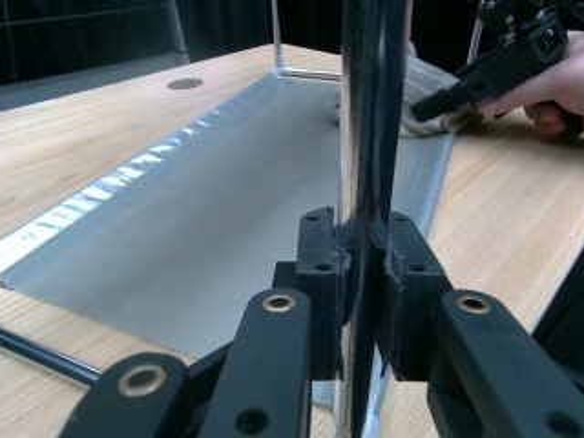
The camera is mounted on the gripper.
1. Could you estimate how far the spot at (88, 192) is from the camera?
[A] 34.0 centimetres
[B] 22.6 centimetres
[A]
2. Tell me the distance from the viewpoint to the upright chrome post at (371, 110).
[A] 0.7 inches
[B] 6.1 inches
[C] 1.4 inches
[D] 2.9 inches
[D]
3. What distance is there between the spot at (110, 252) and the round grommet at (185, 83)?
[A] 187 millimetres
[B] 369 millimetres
[B]
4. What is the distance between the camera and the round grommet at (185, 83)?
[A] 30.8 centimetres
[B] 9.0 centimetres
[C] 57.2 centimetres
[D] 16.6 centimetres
[C]
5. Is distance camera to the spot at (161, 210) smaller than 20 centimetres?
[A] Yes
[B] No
[B]
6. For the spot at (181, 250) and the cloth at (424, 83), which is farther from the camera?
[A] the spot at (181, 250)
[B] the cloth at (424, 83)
[B]
